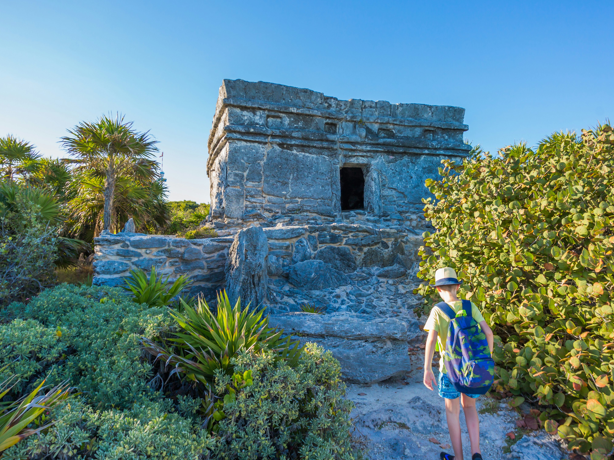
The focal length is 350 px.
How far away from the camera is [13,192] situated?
483 centimetres

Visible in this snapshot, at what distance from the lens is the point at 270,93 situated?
7478 millimetres

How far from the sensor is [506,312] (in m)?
3.17

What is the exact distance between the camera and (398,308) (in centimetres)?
495

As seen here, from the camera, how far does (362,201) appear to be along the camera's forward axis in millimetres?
11149

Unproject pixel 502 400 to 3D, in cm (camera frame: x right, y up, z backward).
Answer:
(185, -160, -337)

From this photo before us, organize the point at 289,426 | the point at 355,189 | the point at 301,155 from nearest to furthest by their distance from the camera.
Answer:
the point at 289,426, the point at 301,155, the point at 355,189

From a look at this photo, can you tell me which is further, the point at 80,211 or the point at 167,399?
the point at 80,211

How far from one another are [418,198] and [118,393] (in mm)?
7263

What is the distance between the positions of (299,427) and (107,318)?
1928mm

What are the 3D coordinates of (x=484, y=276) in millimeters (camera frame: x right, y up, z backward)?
(1695, -428, -3323)

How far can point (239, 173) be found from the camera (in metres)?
7.21

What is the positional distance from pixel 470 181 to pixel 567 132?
4.63 feet

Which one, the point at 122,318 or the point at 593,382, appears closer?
the point at 593,382

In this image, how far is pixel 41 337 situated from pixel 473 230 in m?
3.74

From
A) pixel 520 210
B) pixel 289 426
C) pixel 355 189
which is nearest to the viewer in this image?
pixel 289 426

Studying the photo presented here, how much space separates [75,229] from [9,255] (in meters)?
3.80

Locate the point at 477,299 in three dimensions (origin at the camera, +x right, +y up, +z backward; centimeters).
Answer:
(159, -64, -328)

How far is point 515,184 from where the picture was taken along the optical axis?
3.30 metres

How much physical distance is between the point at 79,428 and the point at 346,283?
4052 mm

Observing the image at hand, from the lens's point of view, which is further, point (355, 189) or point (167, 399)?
point (355, 189)

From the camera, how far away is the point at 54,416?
5.97 ft

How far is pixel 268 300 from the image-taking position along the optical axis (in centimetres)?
475
